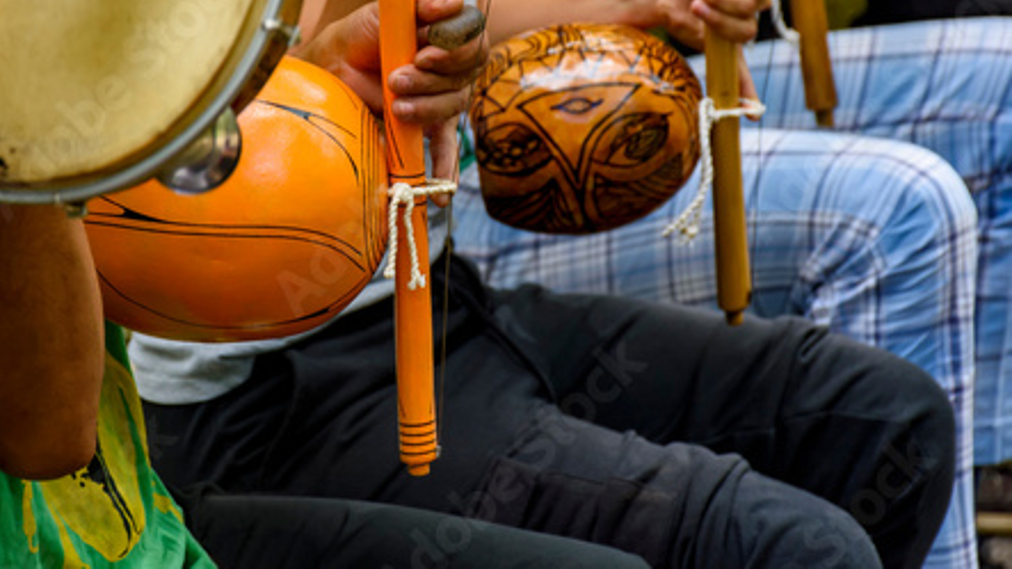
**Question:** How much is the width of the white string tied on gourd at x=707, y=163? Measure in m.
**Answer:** 0.011 m, roughly.

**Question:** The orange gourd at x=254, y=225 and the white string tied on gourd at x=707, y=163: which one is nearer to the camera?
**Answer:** I'd say the orange gourd.

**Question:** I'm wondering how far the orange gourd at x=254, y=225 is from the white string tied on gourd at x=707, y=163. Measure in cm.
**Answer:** Best guess: 44.6 cm.

